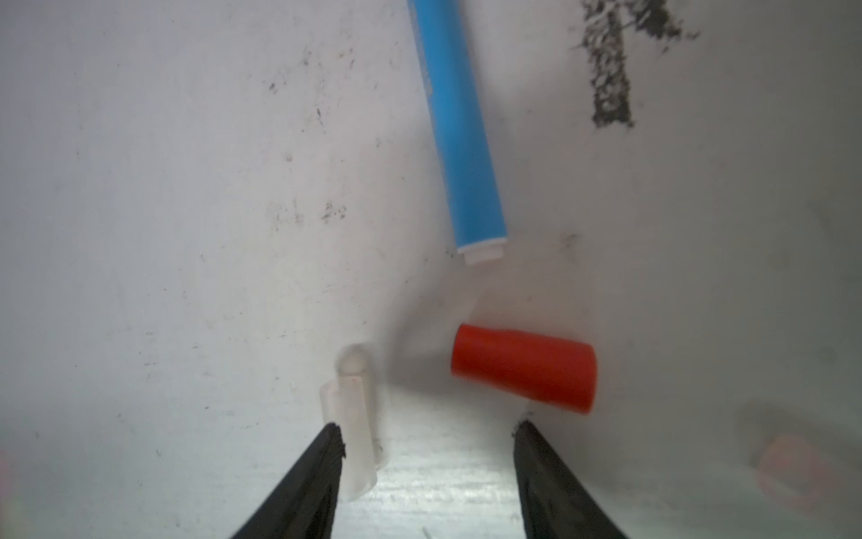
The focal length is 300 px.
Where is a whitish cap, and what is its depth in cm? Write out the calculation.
Pixel: (355, 420)
Edge pixels: (339, 376), (358, 497)
Span in the image = √((358 − 339)² + (497 − 376)²) = 122 px
Physical span ≈ 4.4 cm
Depth = focal length × physical span / span in the image = 300 × 4.4 / 122 = 10.8 cm
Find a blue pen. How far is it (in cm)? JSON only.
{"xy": [459, 139], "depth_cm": 8.7}
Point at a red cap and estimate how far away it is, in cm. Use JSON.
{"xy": [524, 368], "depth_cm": 8.9}
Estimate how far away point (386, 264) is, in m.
0.110
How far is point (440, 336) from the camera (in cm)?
10.5
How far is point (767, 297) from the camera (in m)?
0.077
